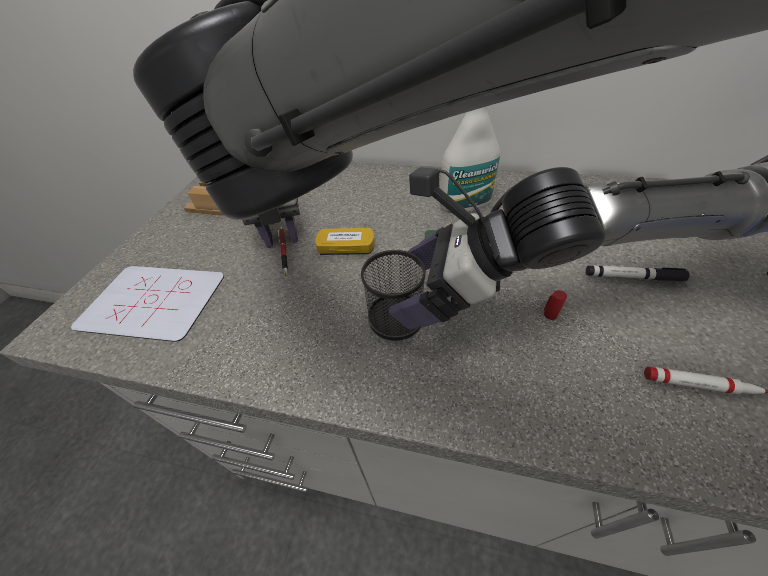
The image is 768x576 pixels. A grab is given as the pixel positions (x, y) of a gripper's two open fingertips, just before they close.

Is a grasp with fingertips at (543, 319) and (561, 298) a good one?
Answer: Yes

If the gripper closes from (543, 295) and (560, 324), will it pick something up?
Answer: Yes

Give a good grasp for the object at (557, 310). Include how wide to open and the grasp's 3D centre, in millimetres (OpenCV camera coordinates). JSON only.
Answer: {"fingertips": [[537, 303], [567, 315]], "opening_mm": 41, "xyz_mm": [236, 30, 472]}

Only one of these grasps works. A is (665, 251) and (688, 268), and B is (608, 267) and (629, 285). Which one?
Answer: B

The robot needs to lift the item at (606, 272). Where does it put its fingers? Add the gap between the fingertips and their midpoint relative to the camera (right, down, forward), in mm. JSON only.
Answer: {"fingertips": [[638, 264], [652, 291]], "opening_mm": 56, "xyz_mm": [398, -16, 514]}

